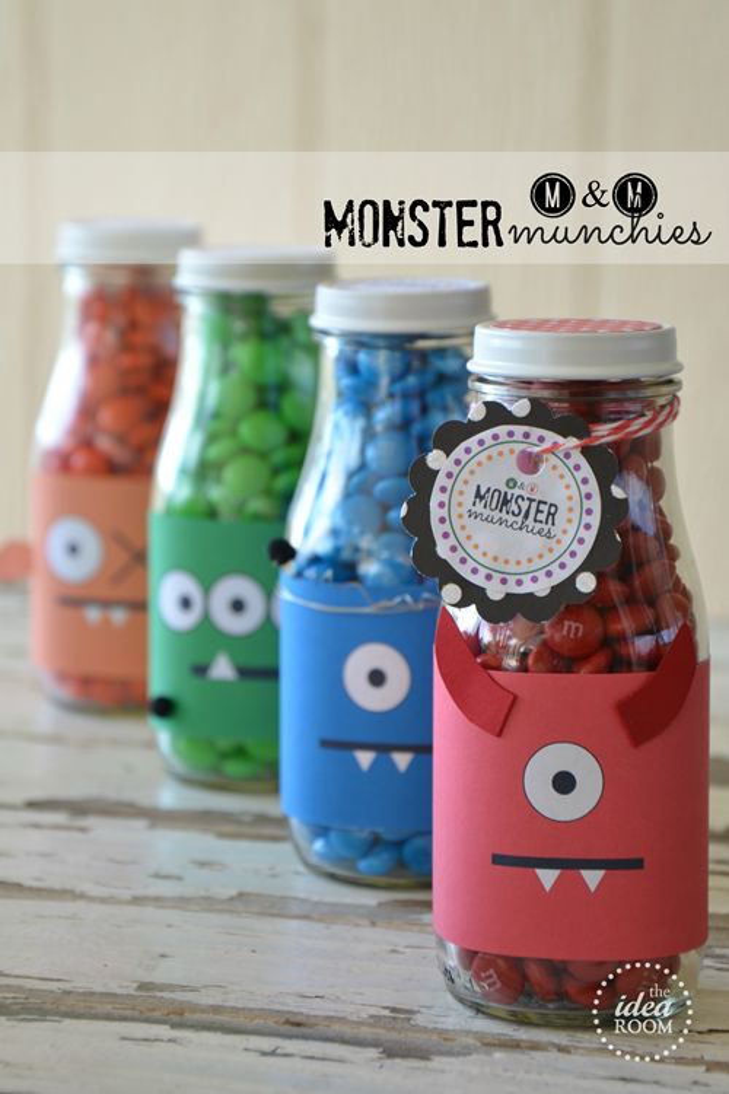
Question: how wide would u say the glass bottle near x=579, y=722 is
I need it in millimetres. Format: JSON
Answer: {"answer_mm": 55}

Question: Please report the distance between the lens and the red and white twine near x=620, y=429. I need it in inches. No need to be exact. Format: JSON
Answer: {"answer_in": 22}

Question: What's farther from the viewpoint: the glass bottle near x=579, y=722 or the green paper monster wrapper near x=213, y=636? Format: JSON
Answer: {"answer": "green paper monster wrapper"}

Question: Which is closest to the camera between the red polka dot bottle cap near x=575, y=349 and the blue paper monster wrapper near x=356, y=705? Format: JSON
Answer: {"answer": "red polka dot bottle cap"}

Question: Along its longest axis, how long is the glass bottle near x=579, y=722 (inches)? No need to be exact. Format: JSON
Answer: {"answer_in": 6}

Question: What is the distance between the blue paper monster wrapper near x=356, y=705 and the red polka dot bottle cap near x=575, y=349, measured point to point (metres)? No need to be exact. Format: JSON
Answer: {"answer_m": 0.13}

